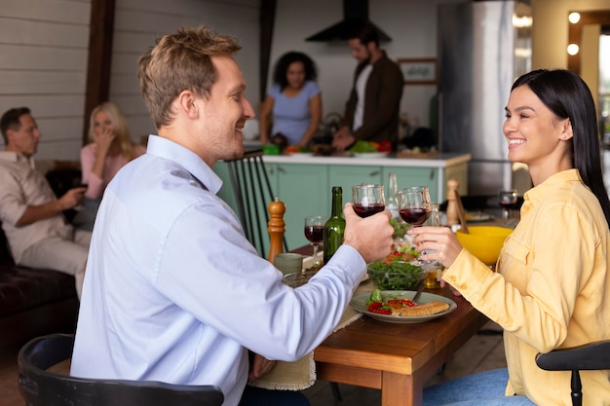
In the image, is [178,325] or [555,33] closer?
[178,325]

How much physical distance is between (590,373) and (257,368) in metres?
0.79

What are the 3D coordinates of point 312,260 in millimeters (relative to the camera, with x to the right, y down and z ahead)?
(25, 197, 2789)

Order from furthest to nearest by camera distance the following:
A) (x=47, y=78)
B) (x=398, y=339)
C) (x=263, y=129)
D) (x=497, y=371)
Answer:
1. (x=263, y=129)
2. (x=47, y=78)
3. (x=497, y=371)
4. (x=398, y=339)

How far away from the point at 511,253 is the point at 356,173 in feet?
13.5

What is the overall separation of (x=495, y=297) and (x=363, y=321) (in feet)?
1.32

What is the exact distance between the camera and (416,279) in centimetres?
231

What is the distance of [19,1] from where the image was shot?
18.5ft

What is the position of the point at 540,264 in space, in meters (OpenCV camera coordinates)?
(0.52, 0.13, 1.79)

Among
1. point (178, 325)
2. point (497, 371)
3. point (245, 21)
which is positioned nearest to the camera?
point (178, 325)

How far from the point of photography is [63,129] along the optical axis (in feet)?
20.3

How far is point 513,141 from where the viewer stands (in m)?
2.02

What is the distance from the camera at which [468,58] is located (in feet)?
22.7

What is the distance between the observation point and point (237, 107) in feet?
5.79

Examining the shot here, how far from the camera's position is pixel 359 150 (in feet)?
20.0

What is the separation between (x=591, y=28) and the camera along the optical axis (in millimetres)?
11562

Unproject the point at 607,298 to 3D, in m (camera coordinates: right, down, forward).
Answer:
(0.70, 0.22, 1.89)

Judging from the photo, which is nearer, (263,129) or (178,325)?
(178,325)

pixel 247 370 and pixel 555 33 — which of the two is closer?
pixel 247 370

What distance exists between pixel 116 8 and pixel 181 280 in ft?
18.3

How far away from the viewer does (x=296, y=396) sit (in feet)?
7.04

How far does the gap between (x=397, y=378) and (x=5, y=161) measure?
140 inches

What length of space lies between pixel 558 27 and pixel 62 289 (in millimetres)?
7883
